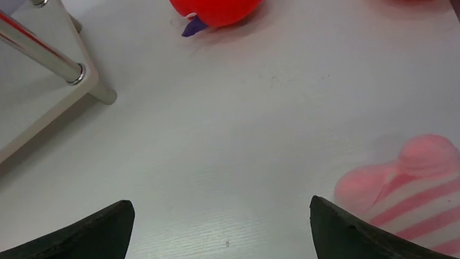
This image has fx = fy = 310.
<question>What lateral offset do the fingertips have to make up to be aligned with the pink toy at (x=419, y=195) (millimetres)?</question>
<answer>160 millimetres to the right</answer>
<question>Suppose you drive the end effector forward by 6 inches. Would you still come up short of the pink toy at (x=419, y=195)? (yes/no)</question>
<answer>no</answer>
